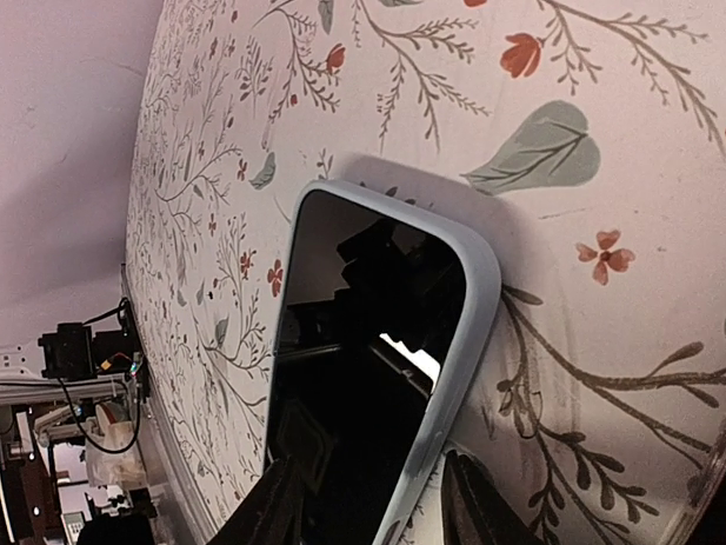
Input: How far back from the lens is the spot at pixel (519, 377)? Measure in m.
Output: About 0.084 m.
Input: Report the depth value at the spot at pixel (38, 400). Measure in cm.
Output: About 65.0 cm.
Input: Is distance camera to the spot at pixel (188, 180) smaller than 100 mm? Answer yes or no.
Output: No.
